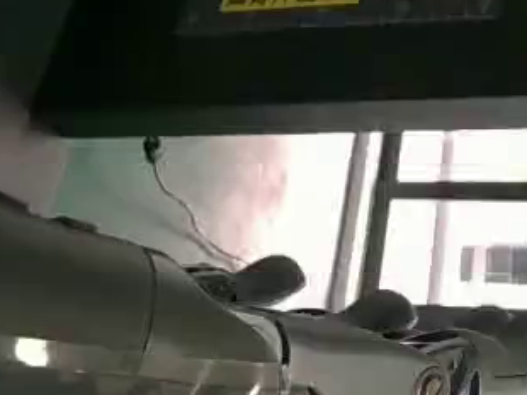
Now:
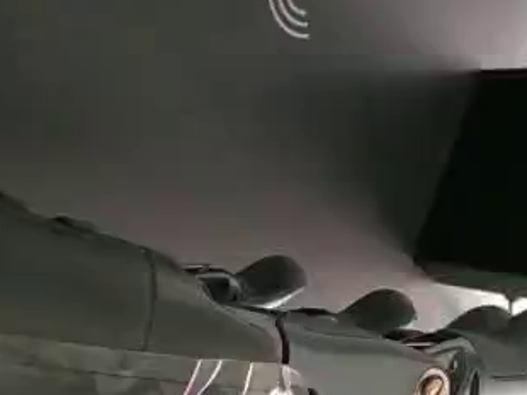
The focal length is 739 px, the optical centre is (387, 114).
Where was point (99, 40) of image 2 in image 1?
out of view
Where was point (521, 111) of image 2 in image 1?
out of view
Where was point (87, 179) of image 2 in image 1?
out of view
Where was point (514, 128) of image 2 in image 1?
out of view
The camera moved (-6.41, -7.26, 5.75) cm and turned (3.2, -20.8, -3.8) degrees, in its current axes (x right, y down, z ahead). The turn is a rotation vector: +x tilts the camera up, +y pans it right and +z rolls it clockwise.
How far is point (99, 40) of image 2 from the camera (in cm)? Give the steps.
In image 1: out of view, so can't triangulate
Estimated depth ≈ 26.7 cm
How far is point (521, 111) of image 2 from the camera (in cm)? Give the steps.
In image 1: out of view, so can't triangulate
Estimated depth ≈ 48.5 cm
